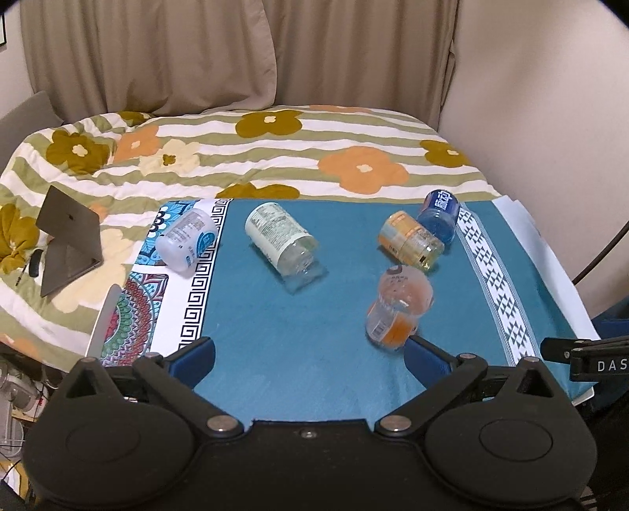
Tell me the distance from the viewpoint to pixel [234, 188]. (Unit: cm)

82.7

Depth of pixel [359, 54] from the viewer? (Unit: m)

1.152

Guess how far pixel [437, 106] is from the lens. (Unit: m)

1.284

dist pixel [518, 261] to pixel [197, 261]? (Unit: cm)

53.4

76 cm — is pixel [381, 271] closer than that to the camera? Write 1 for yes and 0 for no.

1

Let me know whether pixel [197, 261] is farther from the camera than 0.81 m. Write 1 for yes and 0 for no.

0

